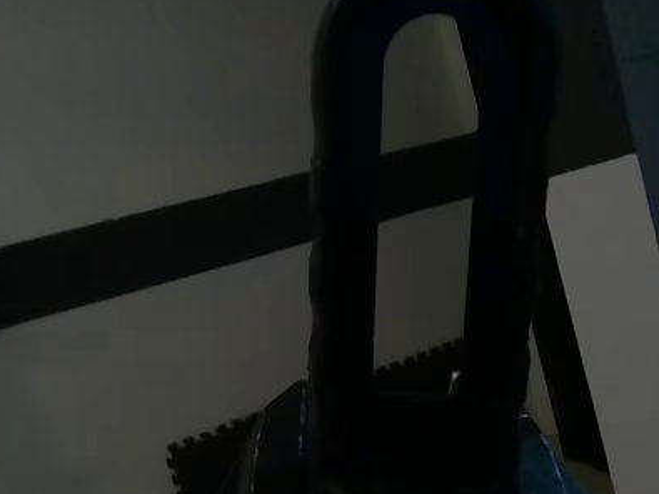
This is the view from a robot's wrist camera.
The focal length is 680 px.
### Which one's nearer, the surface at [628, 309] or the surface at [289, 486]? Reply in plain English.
Comparing how far the surface at [628, 309] and the surface at [289, 486] are from the camera, the nearer is the surface at [289, 486].

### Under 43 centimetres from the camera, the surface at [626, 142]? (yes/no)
No.

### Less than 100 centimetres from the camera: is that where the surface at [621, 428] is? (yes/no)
Yes.

